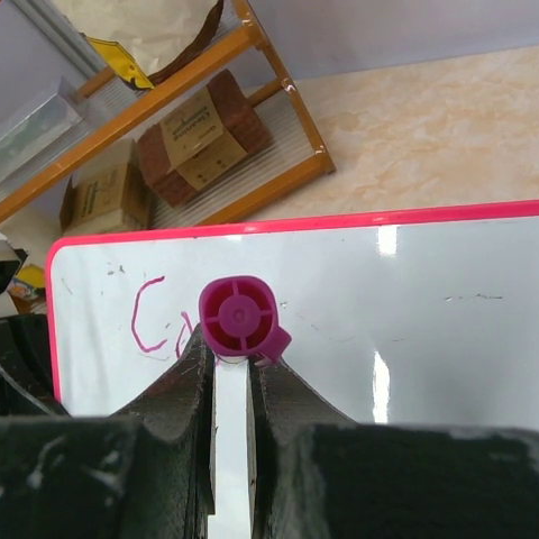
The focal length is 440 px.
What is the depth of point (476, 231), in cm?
16.2
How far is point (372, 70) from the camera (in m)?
0.513
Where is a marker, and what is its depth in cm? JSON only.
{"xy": [235, 318], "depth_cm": 10.4}
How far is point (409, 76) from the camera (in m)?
0.478
